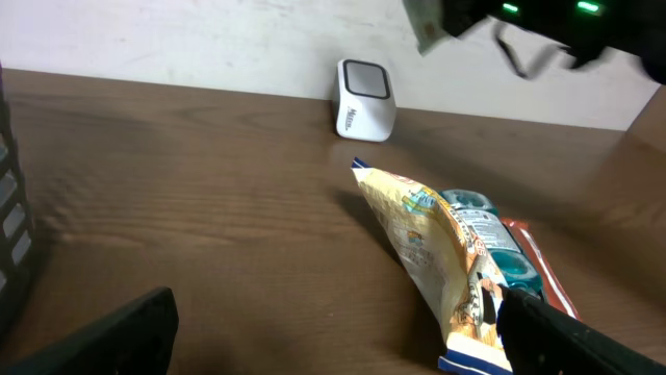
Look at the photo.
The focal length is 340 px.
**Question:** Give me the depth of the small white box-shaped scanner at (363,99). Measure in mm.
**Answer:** 496 millimeters

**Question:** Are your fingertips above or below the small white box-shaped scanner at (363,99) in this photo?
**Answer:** below

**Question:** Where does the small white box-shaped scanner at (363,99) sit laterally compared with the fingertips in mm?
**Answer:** right by 41 millimeters

